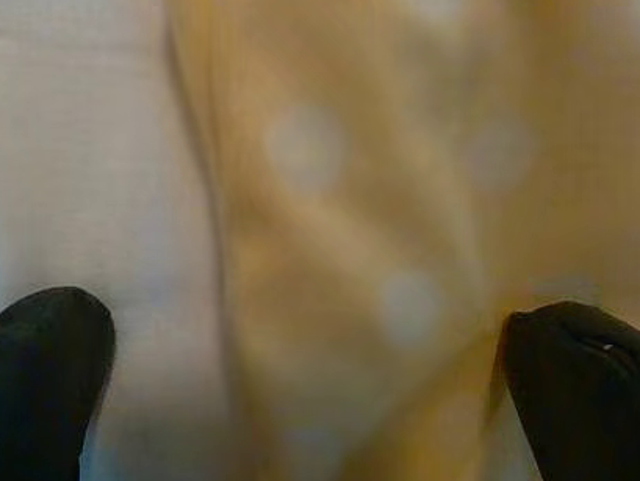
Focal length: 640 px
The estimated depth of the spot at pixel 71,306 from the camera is 0.089 m.
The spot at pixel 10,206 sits 0.100 m from the camera.
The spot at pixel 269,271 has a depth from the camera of 0.087 m.
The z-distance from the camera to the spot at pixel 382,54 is 0.085 m.
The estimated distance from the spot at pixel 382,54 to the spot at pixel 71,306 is 0.055 m.
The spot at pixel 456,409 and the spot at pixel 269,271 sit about 0.036 m from each other.
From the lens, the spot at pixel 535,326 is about 0.090 m away.
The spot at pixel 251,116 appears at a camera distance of 0.085 m.
